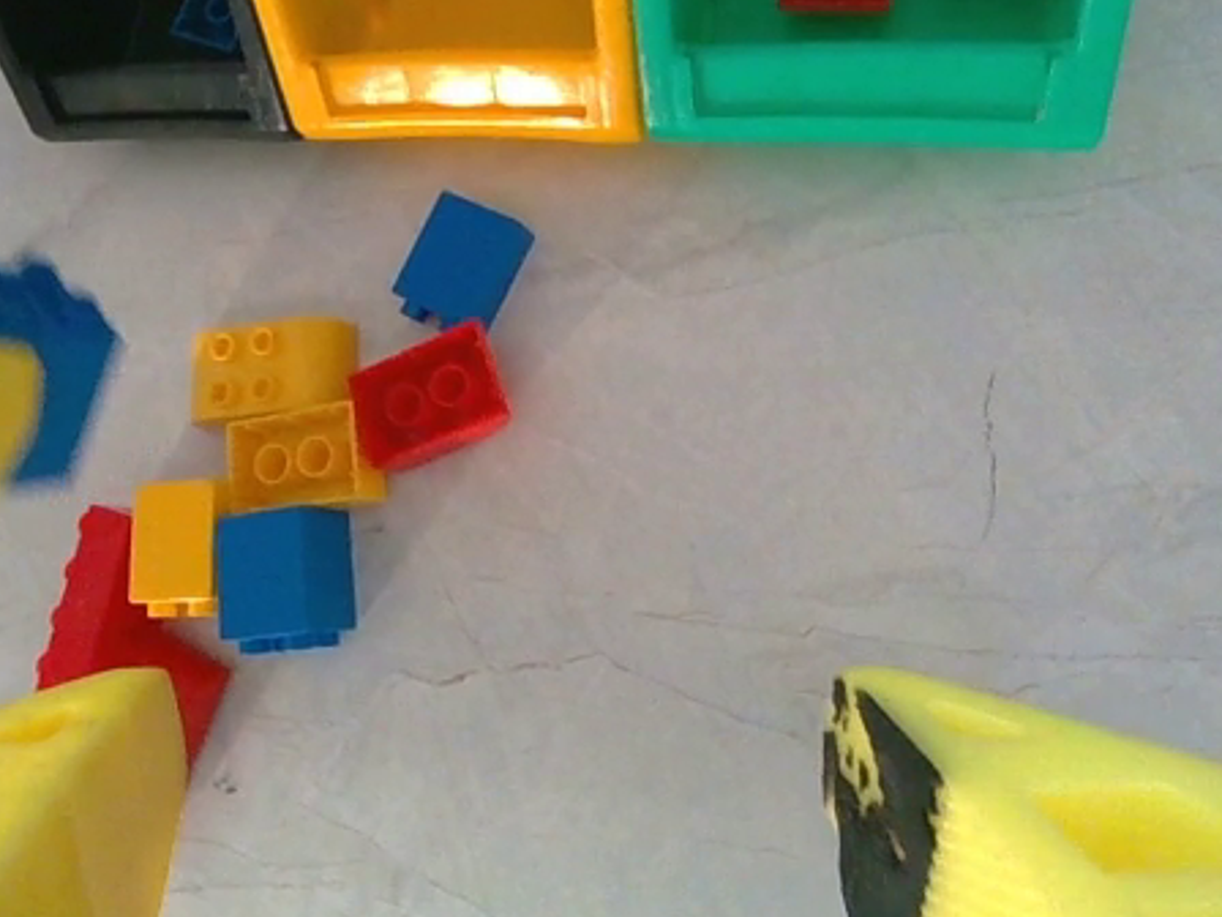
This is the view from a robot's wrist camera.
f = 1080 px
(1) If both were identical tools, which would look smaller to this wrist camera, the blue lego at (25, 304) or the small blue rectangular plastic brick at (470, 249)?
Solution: The small blue rectangular plastic brick
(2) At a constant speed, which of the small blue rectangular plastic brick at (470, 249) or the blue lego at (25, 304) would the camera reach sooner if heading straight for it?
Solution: The blue lego
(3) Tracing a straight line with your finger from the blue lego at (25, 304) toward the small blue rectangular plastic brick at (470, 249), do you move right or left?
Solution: Right
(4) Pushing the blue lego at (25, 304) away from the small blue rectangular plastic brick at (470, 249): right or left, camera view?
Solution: Left
